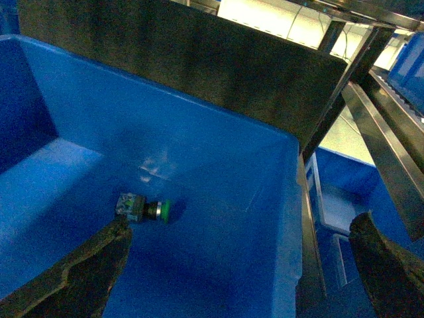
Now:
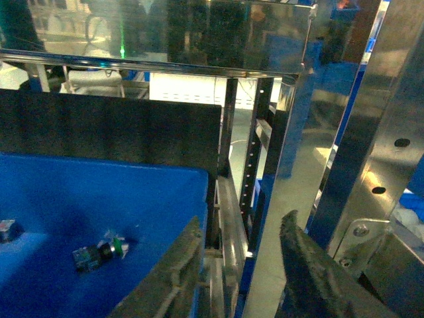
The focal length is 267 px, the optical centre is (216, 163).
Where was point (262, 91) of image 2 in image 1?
[368, 48]
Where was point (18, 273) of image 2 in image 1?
[68, 189]
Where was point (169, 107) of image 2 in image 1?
[280, 46]
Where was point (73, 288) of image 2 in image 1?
hidden
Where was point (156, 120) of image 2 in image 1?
[256, 58]
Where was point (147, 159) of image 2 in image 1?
[229, 104]
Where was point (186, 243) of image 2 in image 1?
on the gripper
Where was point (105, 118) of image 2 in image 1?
[194, 39]
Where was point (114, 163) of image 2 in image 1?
[191, 98]
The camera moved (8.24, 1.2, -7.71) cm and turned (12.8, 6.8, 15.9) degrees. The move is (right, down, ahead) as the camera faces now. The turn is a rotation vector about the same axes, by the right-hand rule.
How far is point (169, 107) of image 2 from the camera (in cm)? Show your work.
Match in image 1: (280, 46)
Lens distortion: small
Without the rotation = (280, 46) rotated by (-12.8, -6.8, -15.9) degrees = (221, 105)
Shift in x = 221 - 169 = 52 px
Pixels from centre = 221 - 216 = 5 px
Depth = (focal length * move right - pixels from centre * move ahead) / shift = (267 * 8.24 - 5 * (-7.71)) / 52 = (2200.08 - (-38.55)) / 52 = 2238.63 / 52 = 43.1 cm
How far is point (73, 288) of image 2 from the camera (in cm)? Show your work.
Match in image 1: hidden, so can't triangulate
Estimated depth ≈ 41.5 cm
